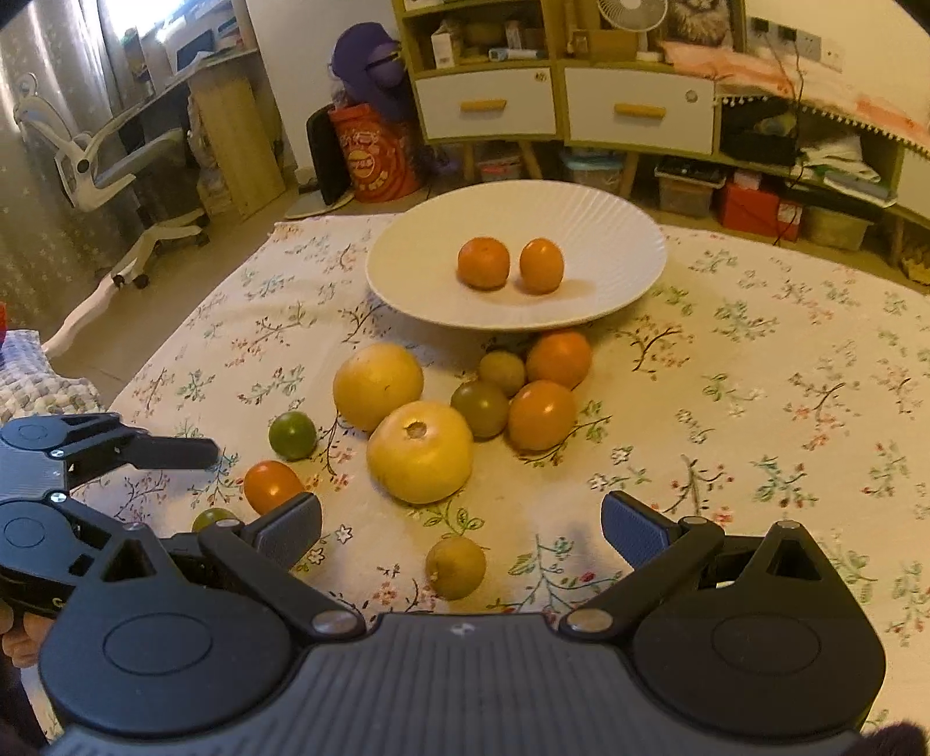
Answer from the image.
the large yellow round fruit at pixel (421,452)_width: 5 centimetres
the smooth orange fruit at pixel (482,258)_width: 4 centimetres
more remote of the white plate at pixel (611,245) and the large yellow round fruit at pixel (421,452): the white plate
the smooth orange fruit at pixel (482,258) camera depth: 29 centimetres
